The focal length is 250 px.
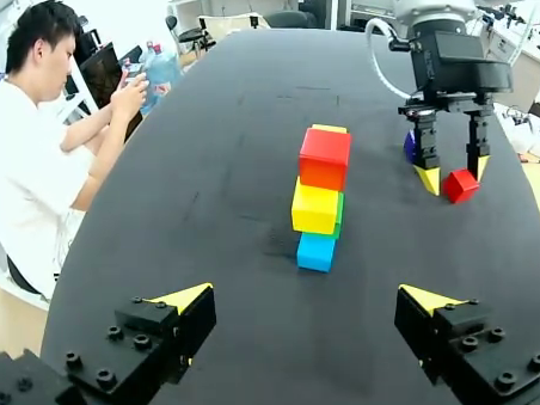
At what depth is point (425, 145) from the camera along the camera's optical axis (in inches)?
8.75

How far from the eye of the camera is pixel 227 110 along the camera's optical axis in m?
0.392

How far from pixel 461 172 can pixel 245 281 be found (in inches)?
10.87

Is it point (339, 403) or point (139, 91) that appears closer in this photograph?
point (339, 403)

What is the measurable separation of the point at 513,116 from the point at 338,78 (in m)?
1.846

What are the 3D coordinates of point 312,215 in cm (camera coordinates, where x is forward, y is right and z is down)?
(17.0, 2.9, 0.9)

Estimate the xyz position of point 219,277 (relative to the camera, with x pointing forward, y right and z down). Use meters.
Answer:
(0.239, -0.052, 0.074)

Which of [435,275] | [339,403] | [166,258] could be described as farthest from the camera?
[166,258]

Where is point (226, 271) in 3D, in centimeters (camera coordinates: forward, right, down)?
(24.1, -4.4, 6.8)

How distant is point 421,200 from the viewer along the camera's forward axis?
257 mm

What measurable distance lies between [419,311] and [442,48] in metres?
0.223

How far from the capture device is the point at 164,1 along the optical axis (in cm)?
188.3

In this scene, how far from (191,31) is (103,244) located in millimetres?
2429

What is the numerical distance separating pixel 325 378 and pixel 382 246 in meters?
0.141

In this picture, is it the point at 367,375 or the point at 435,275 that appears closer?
the point at 367,375

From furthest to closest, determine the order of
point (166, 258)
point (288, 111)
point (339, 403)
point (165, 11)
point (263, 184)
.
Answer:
point (165, 11) > point (288, 111) > point (263, 184) > point (166, 258) > point (339, 403)

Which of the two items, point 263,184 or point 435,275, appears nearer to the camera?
point 435,275

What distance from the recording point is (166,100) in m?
0.444

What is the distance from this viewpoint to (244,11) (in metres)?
2.493

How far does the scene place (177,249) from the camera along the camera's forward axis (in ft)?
0.858

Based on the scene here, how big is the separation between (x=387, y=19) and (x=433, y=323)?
2865 mm

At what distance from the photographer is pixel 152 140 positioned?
1.231 feet

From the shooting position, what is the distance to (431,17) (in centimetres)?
15.7
